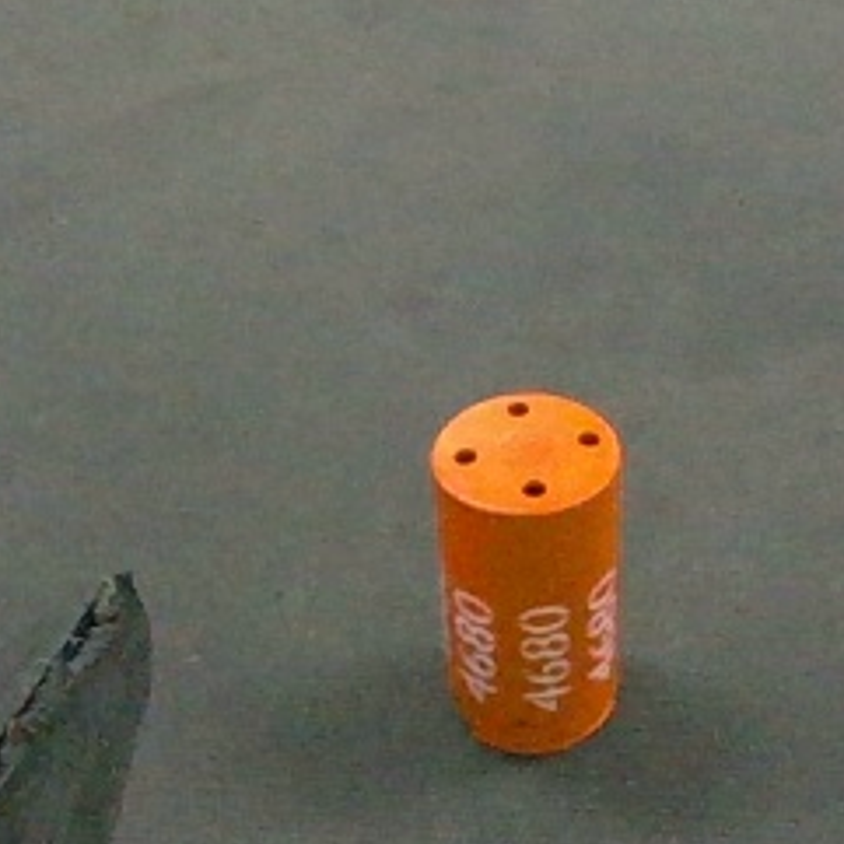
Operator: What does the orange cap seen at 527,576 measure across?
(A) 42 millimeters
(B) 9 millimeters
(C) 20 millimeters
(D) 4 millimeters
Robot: (A)
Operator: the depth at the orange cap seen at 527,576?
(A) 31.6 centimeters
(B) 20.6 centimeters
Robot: (A)
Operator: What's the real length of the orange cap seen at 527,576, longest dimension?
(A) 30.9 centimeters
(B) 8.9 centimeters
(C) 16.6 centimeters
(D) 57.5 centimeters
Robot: (B)
